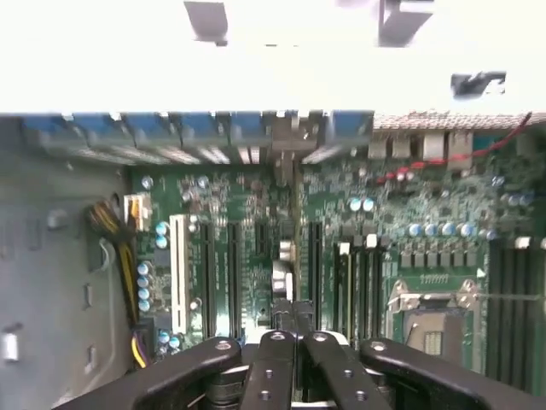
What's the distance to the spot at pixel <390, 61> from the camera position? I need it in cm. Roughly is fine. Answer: 11 centimetres
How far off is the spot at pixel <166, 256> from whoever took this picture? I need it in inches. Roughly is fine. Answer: 10 inches
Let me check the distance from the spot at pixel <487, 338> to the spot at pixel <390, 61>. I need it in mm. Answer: 263 millimetres
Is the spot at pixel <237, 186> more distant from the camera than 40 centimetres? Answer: nope
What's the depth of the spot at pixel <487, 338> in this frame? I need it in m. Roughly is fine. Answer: 0.27 metres
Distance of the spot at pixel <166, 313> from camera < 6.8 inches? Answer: nope
